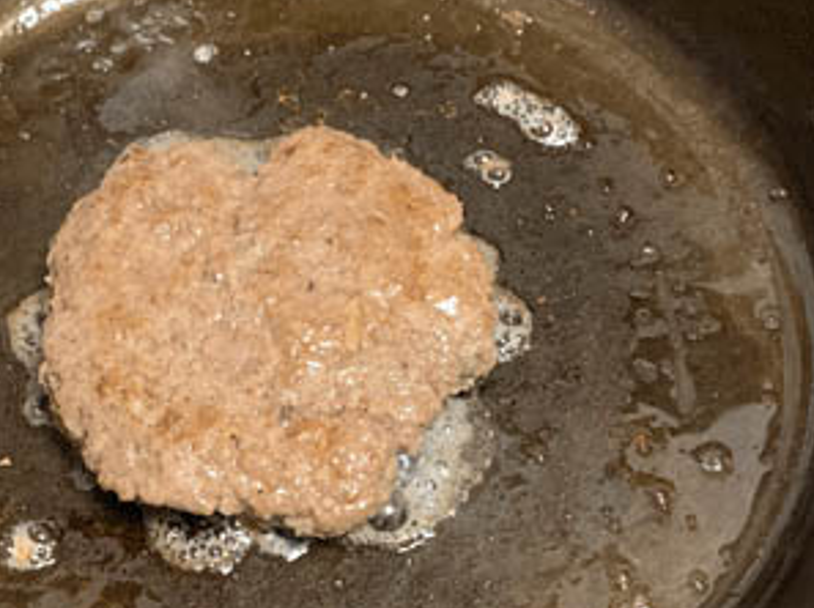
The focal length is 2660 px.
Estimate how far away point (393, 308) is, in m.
0.552
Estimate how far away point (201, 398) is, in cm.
54.3
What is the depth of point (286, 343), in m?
0.549
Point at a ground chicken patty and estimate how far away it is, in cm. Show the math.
Position in the image: (261, 324)
Endpoints: (42, 362), (491, 286)
Size in pixels = √((491 − 42)² + (362 − 286)²) = 455 px
Real size ≈ 9.5 cm
Distance = focal length × real size ÷ size in pixels = 2660 × 9.5 ÷ 455 = 55.5 cm
